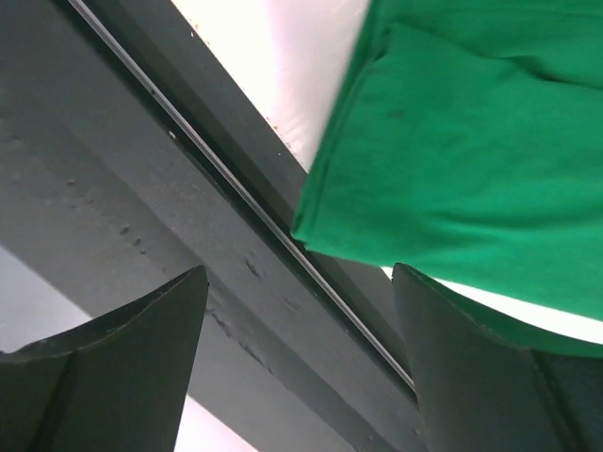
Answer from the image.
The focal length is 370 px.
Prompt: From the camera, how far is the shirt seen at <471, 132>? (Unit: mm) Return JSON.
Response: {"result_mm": 149}

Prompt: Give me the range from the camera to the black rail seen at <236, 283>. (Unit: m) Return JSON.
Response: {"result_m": 0.20}

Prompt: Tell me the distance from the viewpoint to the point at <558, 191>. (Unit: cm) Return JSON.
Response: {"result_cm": 16}

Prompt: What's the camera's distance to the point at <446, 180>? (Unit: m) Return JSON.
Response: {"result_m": 0.16}

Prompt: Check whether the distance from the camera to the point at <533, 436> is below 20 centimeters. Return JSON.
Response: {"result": true}

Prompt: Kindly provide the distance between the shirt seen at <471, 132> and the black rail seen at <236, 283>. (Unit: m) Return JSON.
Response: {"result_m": 0.14}

